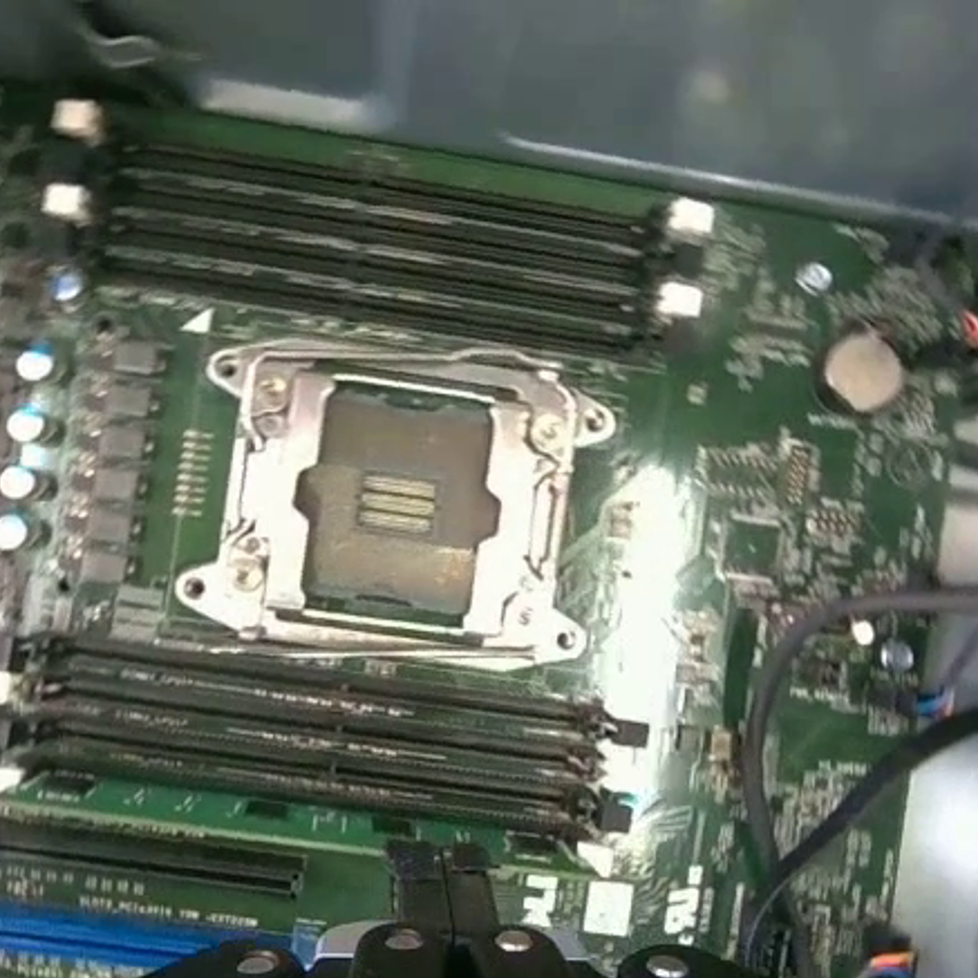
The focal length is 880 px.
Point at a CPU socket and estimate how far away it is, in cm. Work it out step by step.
Location: (395, 504)
Endpoints: (385, 655), (407, 351)
Span in pixels = sqrt((407 - 385)**2 + (655 - 351)**2) = 305 px
Actual span ~ 7.7 cm
Depth = focal length * actual span / span in pixels = 880 * 7.7 / 305 = 22.2 cm
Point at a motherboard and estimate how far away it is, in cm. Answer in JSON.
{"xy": [271, 509], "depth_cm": 21.4}
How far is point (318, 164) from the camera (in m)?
0.220
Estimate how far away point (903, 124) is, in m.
0.186
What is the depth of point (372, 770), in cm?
21.9
